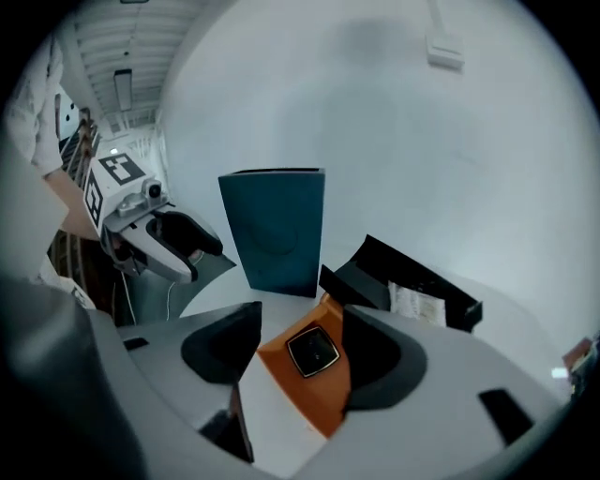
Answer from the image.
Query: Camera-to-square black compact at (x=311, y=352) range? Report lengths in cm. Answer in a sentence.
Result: I'd estimate 17.7 cm.
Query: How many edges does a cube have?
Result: 12 edges
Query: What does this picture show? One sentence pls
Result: A wide-angle wrist view of a gripper at an orange piece holding a square black item, with a teal box and a black container on a white table.
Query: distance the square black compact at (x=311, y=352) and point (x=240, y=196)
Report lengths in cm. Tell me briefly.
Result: Just about 25.1 cm.
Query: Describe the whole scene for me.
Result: A gripper is closing around an orange piece with a square black item on it, over a white table. A teal box stands upright behind it, next to an open black container with a pale packet. On the left, someone's arm is next to a second gripper carrying black-and-white markers, with a white wall behind the table.
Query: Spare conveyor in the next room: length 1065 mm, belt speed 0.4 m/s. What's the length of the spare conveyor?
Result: The spare conveyor is 1065 mm long.
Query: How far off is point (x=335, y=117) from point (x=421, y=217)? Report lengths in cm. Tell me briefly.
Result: Close to 36.0 cm.
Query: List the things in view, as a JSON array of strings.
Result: ["gripper jaws with black pads", "orange piece with a square black item on it", "teal upright box", "black open box or tray", "small pale packet", "white round table", "second gripper with black-and-white markers and a camera", "person's arm", "white wall", "ceiling light"]
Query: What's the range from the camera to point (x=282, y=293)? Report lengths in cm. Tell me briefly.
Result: Somewhere near 29.3 cm.
